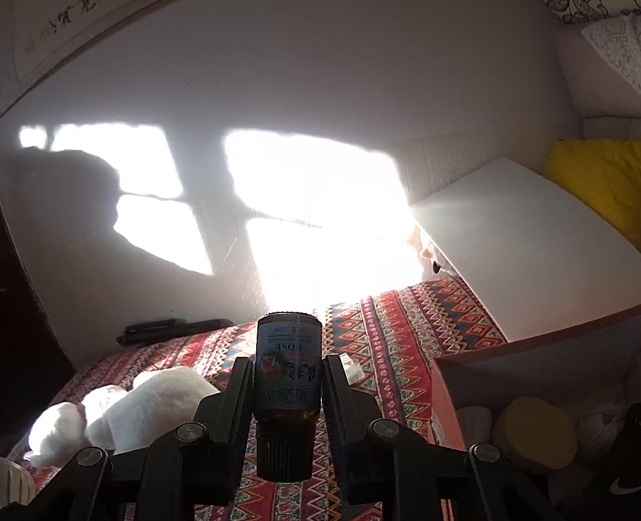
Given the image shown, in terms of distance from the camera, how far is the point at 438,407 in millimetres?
290

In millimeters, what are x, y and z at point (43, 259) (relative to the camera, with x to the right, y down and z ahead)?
(-819, -19, 756)

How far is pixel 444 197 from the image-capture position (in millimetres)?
733

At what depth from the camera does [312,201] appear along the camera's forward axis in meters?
0.75

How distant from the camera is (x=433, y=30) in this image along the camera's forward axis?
2.033 feet

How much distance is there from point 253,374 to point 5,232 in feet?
3.80

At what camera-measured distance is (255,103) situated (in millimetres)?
675

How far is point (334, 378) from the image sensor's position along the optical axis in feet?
0.33

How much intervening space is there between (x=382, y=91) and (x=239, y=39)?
33.9cm

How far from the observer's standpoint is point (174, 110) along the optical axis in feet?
2.19

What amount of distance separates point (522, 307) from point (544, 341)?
7.36 inches

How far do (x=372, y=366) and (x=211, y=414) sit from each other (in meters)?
0.46

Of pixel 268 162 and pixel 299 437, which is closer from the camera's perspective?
pixel 299 437

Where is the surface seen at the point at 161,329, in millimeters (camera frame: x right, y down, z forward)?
(-418, 180, 805)

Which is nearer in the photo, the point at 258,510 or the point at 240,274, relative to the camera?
the point at 258,510

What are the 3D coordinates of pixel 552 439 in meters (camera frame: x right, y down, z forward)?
(0.238, 0.170, 0.242)

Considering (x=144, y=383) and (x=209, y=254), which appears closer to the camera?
(x=144, y=383)

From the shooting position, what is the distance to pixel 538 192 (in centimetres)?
58.6

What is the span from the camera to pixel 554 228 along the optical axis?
20.06 inches

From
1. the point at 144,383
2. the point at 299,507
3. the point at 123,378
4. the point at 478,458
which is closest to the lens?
the point at 478,458

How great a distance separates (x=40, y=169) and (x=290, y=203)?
720mm

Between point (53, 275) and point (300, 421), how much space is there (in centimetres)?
103.4

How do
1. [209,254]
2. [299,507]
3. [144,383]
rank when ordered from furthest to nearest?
[209,254], [144,383], [299,507]
